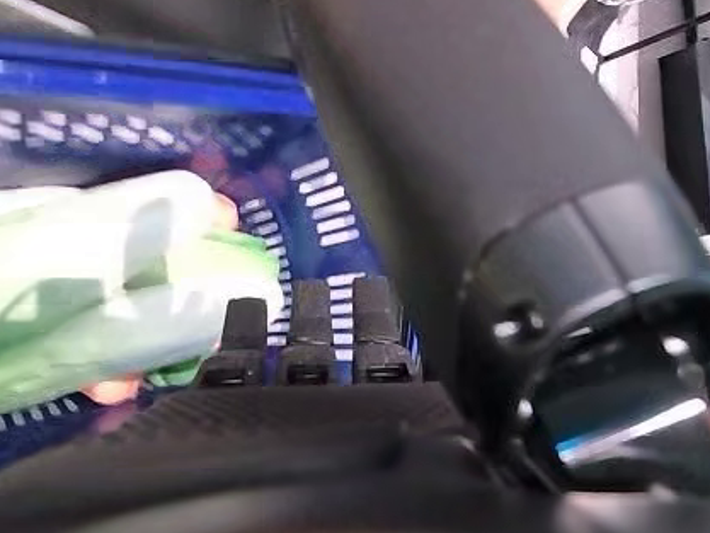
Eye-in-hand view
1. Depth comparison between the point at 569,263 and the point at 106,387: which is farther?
the point at 106,387
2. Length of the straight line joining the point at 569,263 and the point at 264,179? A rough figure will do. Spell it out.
four hundred eighty-nine millimetres
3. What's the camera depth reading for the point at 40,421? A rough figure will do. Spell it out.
four hundred fifty-four millimetres
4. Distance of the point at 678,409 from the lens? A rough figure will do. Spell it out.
fifty-one millimetres
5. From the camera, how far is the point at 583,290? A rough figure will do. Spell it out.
forty-eight millimetres
